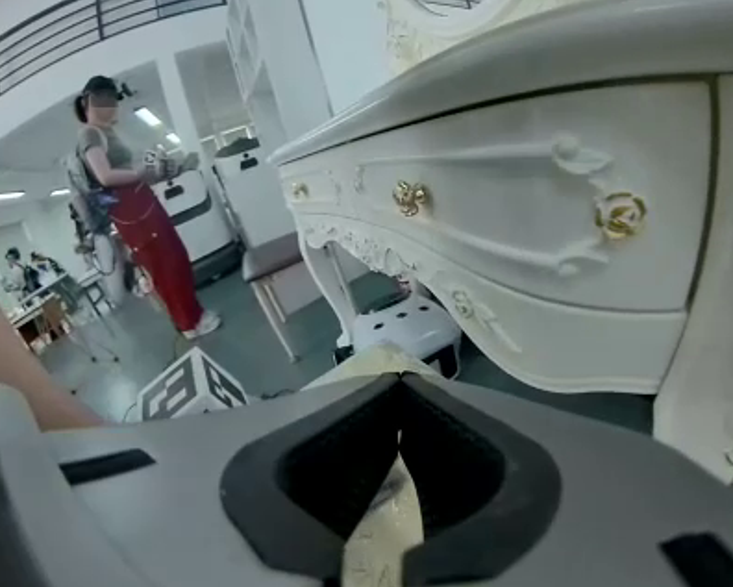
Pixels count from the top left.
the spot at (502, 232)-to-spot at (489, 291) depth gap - 0.04 metres
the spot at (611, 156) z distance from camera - 0.08 metres
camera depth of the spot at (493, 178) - 0.14 metres
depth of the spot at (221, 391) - 0.19 metres
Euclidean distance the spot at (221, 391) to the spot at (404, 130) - 0.24 metres
